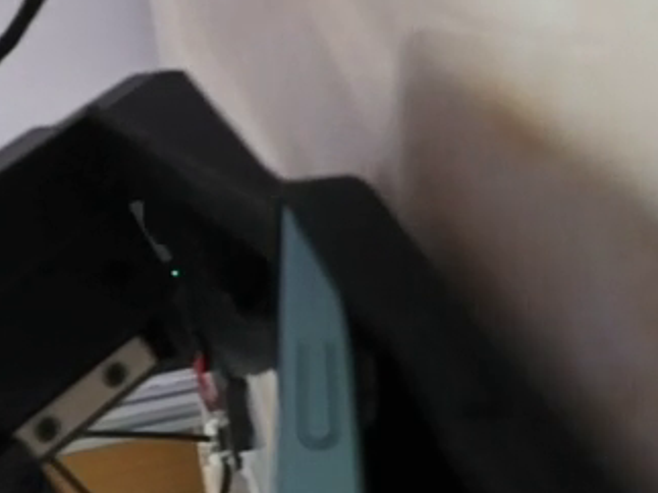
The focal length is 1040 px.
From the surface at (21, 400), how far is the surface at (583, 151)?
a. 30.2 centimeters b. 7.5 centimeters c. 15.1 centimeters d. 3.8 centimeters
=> c
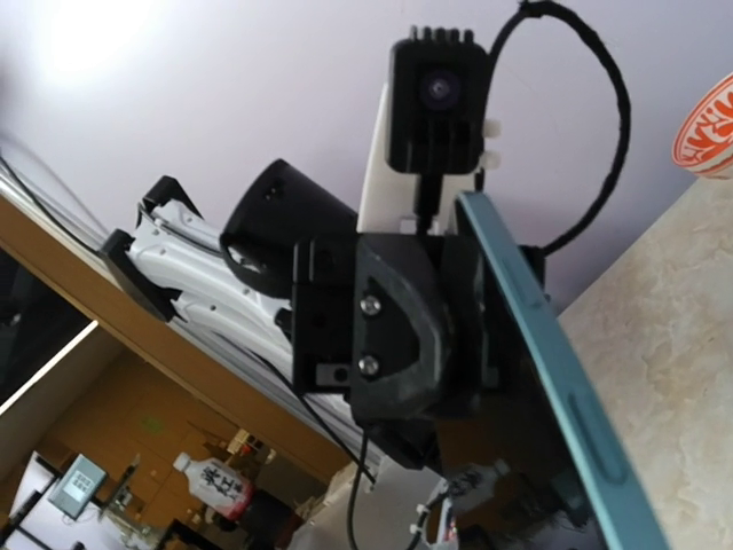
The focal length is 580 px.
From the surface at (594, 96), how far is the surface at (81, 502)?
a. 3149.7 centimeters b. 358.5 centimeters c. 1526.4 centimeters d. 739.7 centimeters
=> b
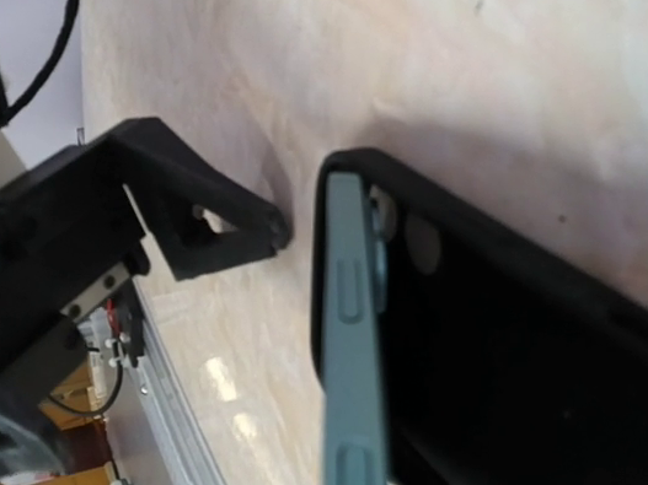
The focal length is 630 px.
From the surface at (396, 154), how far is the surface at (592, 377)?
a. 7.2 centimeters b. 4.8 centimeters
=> a
